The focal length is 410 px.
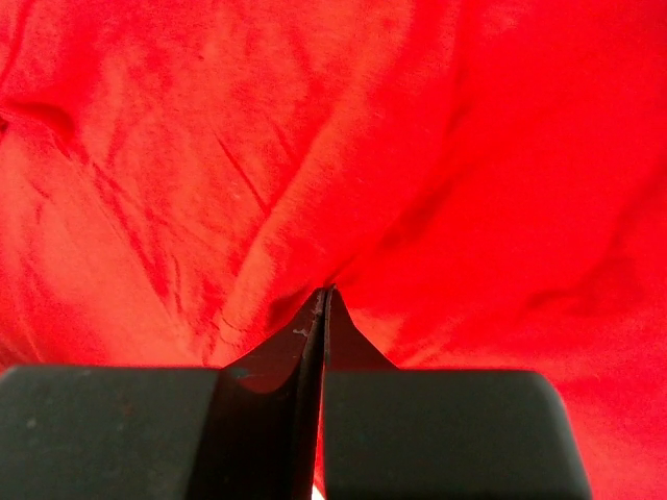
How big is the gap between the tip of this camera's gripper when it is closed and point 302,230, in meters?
0.03

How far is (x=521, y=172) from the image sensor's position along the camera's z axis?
5.34 inches

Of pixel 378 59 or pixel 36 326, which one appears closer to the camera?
pixel 378 59

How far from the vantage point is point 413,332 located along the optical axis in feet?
0.57

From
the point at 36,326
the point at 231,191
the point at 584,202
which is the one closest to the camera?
the point at 584,202

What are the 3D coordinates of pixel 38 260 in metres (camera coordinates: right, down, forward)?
(-0.163, 0.007, 0.216)

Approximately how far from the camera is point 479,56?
4.88 inches

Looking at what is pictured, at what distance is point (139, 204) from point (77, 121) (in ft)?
0.14

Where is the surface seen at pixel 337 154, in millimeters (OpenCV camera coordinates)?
(-2, -33, 148)

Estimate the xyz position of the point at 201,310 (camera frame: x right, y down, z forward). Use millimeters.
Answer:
(-68, 31, 197)

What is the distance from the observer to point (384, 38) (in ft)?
0.42

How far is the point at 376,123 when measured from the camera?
14.0cm

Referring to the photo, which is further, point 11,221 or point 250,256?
point 11,221

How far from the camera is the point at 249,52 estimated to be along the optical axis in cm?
14.0

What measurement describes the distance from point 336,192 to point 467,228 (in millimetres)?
50

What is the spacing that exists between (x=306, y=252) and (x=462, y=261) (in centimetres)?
6.1

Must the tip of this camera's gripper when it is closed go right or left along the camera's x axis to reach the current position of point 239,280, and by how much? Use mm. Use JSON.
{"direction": "left", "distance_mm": 41}

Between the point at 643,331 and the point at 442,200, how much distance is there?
90 millimetres

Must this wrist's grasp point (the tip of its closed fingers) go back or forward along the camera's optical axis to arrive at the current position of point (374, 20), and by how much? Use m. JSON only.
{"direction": "back", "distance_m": 0.023}

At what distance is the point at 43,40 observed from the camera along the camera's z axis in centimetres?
15.4

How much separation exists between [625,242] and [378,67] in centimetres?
10.2

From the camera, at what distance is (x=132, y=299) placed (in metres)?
0.21

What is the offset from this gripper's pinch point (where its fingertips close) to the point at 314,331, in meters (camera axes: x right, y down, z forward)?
(-0.001, 0.002, -0.045)

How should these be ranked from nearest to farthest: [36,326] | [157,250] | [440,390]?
[440,390] → [157,250] → [36,326]

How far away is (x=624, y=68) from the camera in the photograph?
0.12 meters

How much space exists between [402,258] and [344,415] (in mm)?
132

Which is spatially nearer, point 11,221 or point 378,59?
point 378,59
